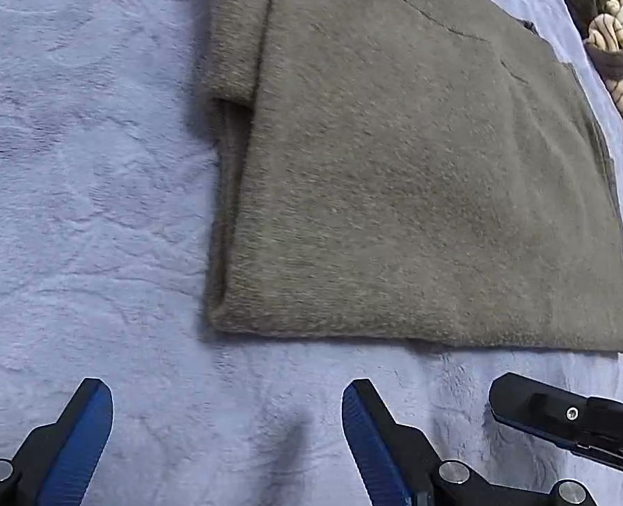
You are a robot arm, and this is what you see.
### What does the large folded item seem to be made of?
Soft knitted or woven fabric

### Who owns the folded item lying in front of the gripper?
The photo can't show who owns it.

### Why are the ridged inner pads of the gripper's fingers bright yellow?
They aren't yellow; they're blue.

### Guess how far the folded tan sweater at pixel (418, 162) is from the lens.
I'd say 19.4 centimeters.

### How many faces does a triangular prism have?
Five

